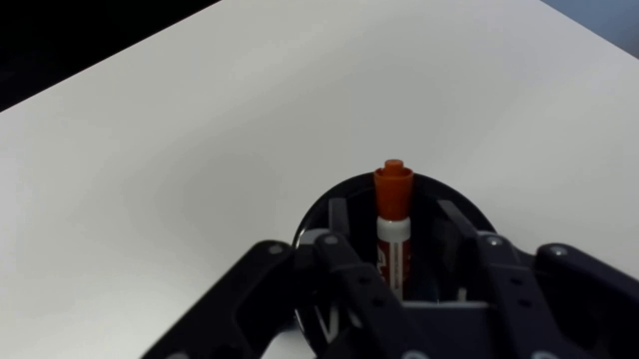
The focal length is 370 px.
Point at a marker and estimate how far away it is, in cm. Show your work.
Position in the image: (393, 176)
Endpoints: (377, 229), (410, 229)
Span in pixels = 410 − 377 = 33 px
Real span ≈ 1.5 cm
Distance = focal length × real span / span in pixels = 370 × 1.5 / 33 = 16.8 cm
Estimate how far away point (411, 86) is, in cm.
33.3
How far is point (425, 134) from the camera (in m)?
0.310
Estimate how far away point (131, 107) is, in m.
0.326
